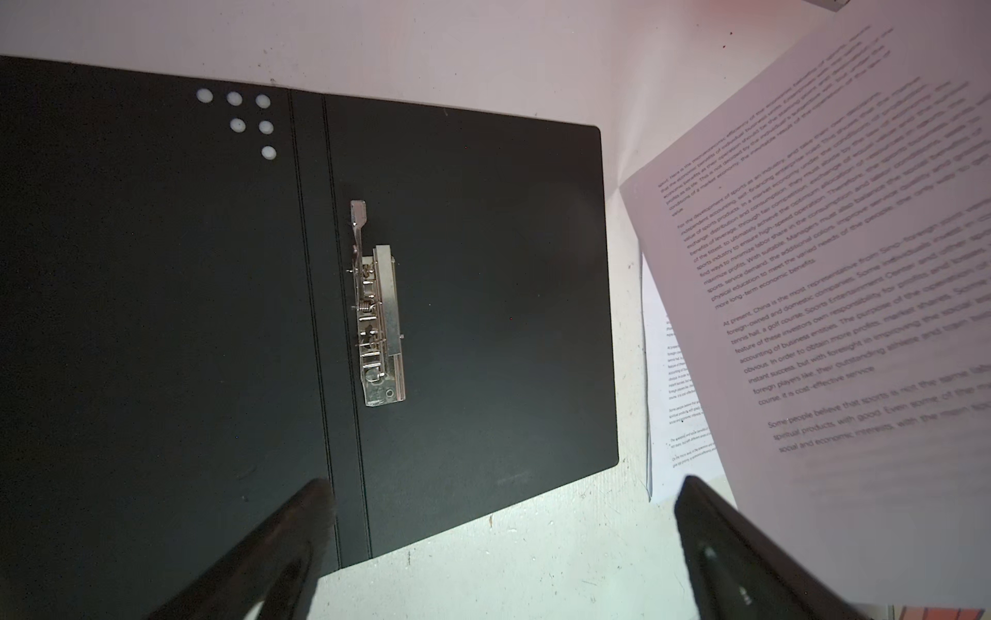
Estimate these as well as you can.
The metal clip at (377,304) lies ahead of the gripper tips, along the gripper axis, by 0.159 m.
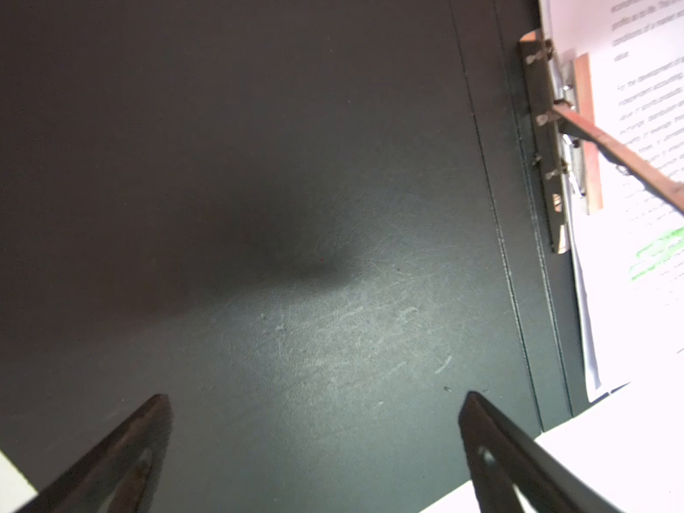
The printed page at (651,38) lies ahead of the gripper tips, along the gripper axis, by 0.102 m.
